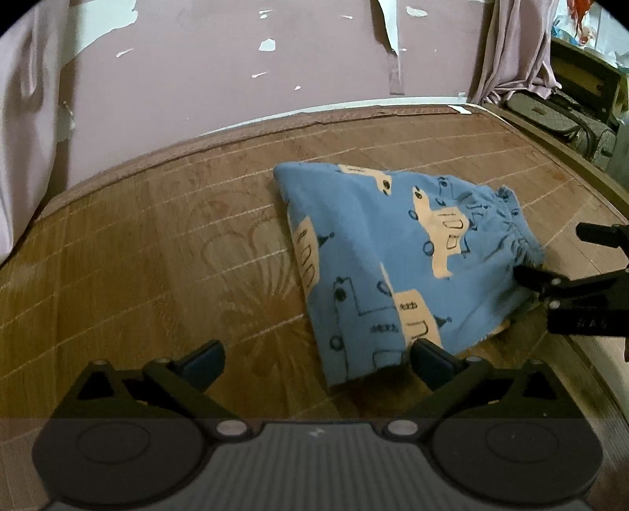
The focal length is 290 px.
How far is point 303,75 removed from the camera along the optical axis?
1.337 feet

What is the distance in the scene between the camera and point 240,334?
0.18 m

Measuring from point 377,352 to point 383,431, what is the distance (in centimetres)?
9.0

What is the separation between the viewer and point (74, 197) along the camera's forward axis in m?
0.27

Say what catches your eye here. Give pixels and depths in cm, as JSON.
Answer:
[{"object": "pink wall", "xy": [236, 79], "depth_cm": 35.9}, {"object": "woven mat", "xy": [157, 256], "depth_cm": 21.8}]

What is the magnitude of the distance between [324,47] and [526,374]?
1.686 ft

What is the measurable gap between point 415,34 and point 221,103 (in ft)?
1.37

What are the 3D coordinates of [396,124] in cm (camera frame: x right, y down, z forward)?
(12.8, -23.8, 42.4)

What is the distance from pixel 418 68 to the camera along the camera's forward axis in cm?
49.6

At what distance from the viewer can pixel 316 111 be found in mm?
450

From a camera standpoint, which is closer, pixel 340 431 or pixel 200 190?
pixel 340 431

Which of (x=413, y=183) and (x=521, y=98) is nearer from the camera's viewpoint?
(x=413, y=183)

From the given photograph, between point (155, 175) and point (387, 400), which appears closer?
point (387, 400)

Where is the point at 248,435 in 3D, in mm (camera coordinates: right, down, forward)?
(-14, 34, 52)

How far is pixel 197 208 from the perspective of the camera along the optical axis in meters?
0.26

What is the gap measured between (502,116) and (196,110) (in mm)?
694

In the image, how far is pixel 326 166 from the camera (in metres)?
0.23

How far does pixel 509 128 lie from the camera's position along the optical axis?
1.690 feet
